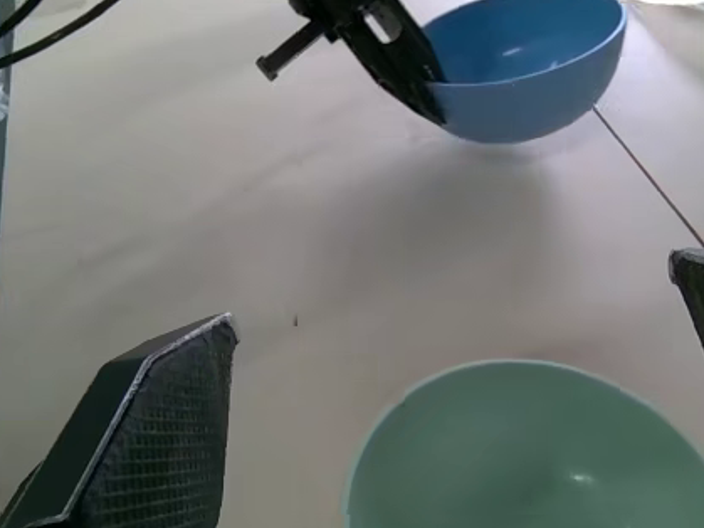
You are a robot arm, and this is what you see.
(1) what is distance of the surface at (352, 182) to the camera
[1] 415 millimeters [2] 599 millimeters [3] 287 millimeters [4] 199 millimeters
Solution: 1
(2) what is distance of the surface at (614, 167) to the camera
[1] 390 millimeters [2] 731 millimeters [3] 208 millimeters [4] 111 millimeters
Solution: 1
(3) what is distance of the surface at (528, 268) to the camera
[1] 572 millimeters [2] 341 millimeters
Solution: 2
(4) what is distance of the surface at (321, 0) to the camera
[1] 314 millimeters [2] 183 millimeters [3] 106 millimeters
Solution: 1
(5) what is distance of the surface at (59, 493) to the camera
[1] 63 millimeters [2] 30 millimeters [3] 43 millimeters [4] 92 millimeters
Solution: 1
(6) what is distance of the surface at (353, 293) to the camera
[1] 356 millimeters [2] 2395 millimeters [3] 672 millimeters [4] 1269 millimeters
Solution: 1
